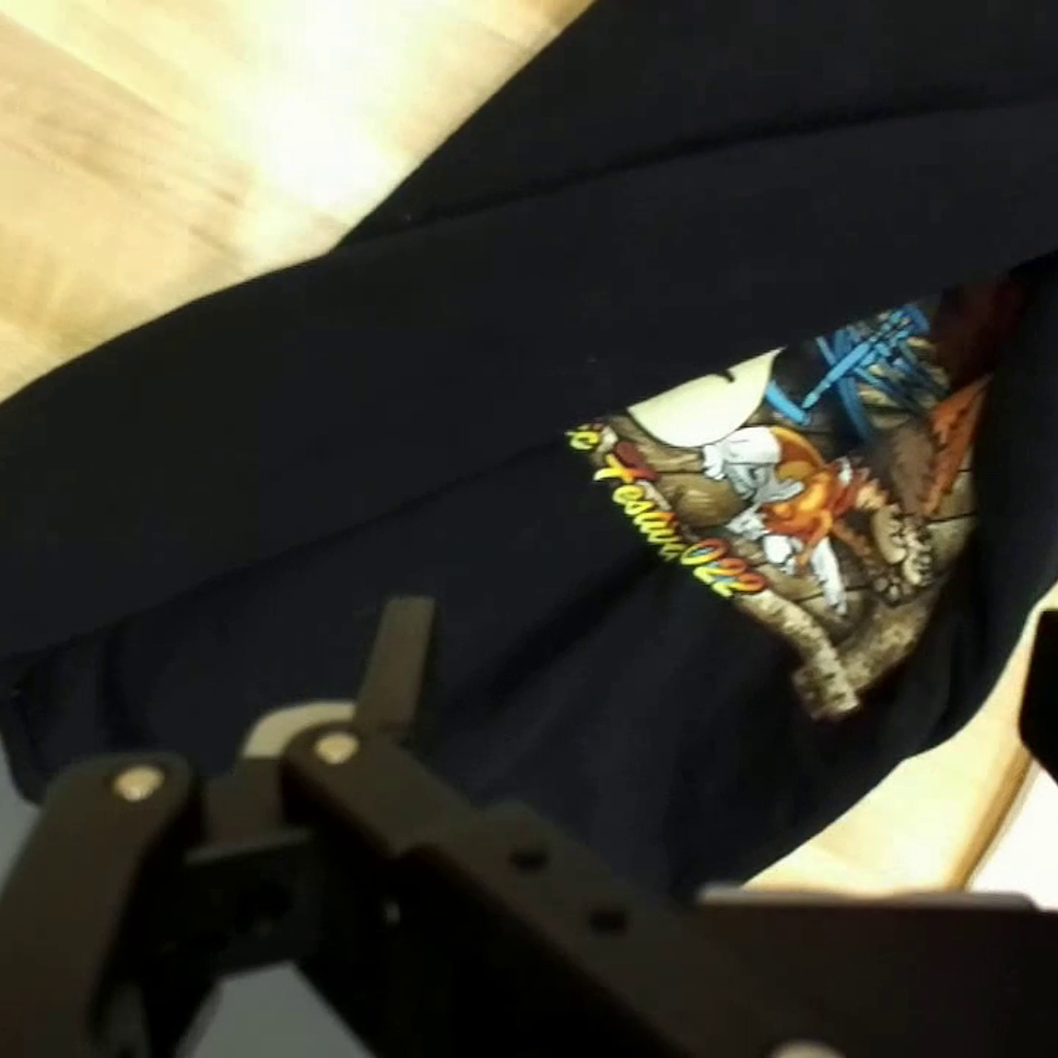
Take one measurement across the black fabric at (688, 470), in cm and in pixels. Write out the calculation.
Actual span ≈ 22.9 cm
Endpoints: (466, 126), (884, 773)
Apparent span = √((884 - 466)² + (773 - 126)²) = 770 px
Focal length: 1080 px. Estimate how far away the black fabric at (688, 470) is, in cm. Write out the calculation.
Distance = focal length × actual span / apparent span = 1080 × 22.9 / 770 = 32.1 cm
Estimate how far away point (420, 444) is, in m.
0.32
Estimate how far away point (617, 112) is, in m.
0.30
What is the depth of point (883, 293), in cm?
31.3
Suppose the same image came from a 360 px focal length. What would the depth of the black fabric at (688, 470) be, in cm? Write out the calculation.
Distance = focal length × actual span / apparent span = 360 × 22.9 / 770 = 10.7 cm
